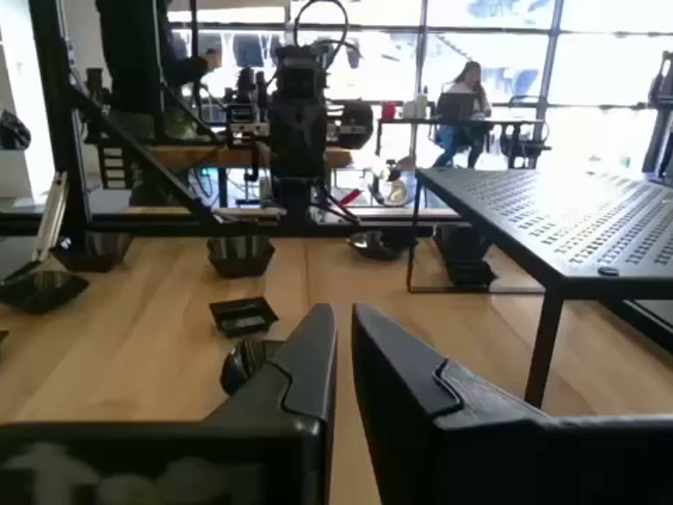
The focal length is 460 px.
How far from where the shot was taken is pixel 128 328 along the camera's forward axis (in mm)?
463

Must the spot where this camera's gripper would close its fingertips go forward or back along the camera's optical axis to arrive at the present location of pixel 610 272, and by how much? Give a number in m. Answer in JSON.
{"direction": "forward", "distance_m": 0.132}

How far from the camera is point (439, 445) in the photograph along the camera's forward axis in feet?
0.192

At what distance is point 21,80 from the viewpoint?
127.20 inches

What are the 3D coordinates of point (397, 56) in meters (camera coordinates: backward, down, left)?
(-4.008, -1.703, -0.526)

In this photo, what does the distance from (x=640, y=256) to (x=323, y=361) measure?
0.259 meters

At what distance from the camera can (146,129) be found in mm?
1855

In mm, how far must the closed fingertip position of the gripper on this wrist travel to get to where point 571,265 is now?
184

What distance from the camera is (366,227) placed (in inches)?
30.21

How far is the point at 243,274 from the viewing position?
60.1 centimetres

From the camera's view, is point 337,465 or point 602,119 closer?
point 337,465

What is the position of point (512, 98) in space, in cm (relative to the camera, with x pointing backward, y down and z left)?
(-409.1, -134.7, -153.8)

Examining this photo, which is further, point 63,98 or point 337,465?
point 63,98

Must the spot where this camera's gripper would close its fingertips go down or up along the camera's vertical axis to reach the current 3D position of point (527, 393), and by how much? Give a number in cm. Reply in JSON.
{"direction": "down", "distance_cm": 6.3}

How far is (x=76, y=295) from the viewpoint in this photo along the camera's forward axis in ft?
1.716

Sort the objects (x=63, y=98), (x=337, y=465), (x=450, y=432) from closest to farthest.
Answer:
(x=450, y=432), (x=337, y=465), (x=63, y=98)

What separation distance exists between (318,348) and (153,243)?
694mm

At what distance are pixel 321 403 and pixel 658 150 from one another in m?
4.708

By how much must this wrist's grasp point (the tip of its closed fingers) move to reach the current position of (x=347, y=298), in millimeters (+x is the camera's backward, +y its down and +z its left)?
(-443, 36, -8)

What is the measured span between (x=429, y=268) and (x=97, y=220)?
1.824 ft

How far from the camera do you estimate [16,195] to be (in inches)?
141.54

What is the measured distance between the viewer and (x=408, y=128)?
396.9cm

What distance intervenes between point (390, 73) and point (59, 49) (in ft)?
12.310

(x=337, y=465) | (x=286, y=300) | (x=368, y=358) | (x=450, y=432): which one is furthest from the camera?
(x=286, y=300)

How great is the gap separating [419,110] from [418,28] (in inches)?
27.01

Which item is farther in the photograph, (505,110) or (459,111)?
(505,110)

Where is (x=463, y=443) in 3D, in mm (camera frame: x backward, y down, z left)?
(-53, 22, -14)
